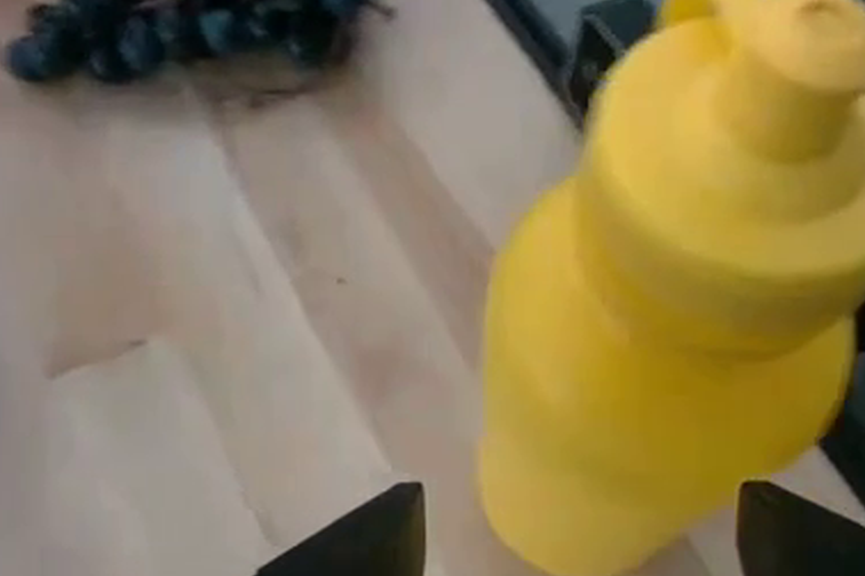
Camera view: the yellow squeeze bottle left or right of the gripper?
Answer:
right
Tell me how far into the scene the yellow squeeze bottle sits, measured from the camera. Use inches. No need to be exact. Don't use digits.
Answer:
four inches
